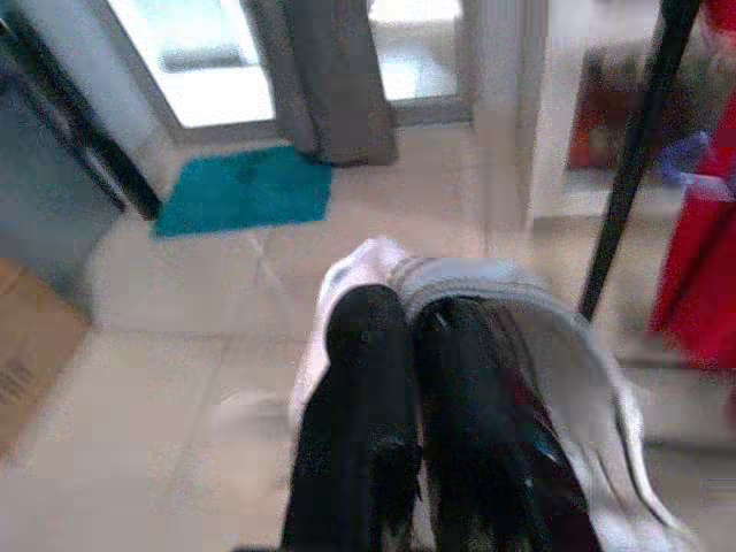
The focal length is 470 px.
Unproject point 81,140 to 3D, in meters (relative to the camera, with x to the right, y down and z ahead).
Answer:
(-0.710, -0.335, 1.114)

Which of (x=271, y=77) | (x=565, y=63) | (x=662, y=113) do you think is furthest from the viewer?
(x=271, y=77)

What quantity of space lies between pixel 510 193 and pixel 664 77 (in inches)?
30.59

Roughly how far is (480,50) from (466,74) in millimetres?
97

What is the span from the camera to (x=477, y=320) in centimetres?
7.6

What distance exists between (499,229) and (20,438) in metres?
1.124

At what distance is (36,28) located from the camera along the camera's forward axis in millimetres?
957

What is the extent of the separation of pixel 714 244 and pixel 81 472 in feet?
3.669

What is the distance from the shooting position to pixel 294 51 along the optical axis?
98.6cm

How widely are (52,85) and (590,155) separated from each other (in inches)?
44.96

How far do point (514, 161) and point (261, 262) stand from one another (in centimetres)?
67.7

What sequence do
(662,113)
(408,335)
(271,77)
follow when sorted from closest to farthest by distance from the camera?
(408,335) < (662,113) < (271,77)

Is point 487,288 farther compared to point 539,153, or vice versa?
point 539,153

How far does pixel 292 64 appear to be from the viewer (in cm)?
100.5

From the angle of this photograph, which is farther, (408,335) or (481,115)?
(481,115)

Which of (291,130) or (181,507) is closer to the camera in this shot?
(181,507)

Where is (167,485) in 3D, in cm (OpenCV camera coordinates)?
(-38.7, 38.9, 86.5)

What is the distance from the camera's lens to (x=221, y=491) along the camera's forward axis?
2.773ft

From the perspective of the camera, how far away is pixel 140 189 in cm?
124.3

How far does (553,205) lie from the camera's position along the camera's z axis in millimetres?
934

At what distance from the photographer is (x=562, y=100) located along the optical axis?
77.8 cm

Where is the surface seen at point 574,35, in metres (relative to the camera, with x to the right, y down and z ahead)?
(0.304, -0.369, 0.695)

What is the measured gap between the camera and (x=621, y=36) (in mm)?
684
